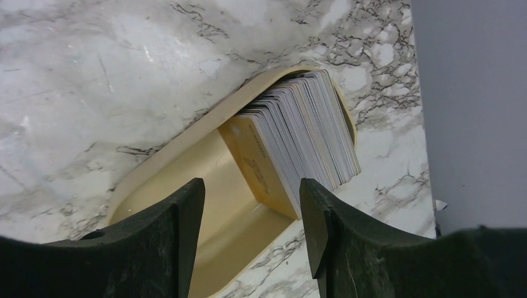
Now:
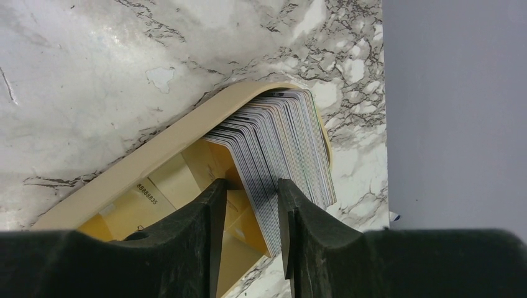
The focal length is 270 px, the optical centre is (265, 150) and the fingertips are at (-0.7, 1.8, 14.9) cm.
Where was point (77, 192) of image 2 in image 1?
[149, 159]
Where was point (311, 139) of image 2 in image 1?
[330, 112]
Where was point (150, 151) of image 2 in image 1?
[198, 127]
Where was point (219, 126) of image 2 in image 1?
[251, 104]
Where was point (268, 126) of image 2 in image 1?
[290, 101]
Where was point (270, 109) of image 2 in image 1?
[291, 87]
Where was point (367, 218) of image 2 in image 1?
[407, 201]
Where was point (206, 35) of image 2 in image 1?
[245, 31]
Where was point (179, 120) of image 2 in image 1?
[223, 101]
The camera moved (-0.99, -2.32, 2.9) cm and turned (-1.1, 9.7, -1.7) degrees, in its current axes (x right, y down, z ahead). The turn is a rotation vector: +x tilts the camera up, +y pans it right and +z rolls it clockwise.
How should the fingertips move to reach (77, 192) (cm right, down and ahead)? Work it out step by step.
In image 1: (149, 159)
Lens distortion: small
Without the rotation = (149, 159) rotated by (1.1, -9.7, 1.7) degrees = (90, 150)
Disparity in y = 150 - 192 = -42 px
Pixels from centre = 150 - 150 = 0 px
Depth = (focal length × move down - pixels from centre × move ahead) / disparity = (270 × (-2.32) - 0 × 2.9) / (-42) = (-626.4 - 0) / (-42) = -626.4 / (-42) = 14.9 cm
Right of the camera = (x - centre x) × depth / focal length = (77 - 265) × 14.9 / 270 = -10.4 cm
Down from the camera = (y - centre y) × depth / focal length = (192 - 150) × 14.9 / 270 = 2.3 cm
Offset = (right, down, depth) - fingertips = (-10.4, 2.3, 14.9) - (-0.7, 1.8, 14.9) = (-9.7, 0.5, 0.0) cm
Between the fingers? no
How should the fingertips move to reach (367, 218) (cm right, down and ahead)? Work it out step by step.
In image 1: (407, 201)
Lens distortion: small
Without the rotation = (407, 201) rotated by (1.1, -9.7, 1.7) degrees = (351, 196)
Disparity in y = 196 - 218 = -22 px
Pixels from centre = 196 - 150 = 46 px
Depth = (focal length × move down - pixels from centre × move ahead) / disparity = (270 × (-2.32) - 46 × 2.9) / (-22) = (-626.4 - 133.4) / (-22) = -759.8 / (-22) = 34.5 cm
Right of the camera = (x - centre x) × depth / focal length = (367 - 265) × 34.5 / 270 = 13.0 cm
Down from the camera = (y - centre y) × depth / focal length = (218 - 150) × 34.5 / 270 = 8.7 cm
Offset = (right, down, depth) - fingertips = (13.0, 8.7, 34.5) - (-0.7, 1.8, 14.9) = (13.7, 6.9, 19.6) cm
Between the fingers? no
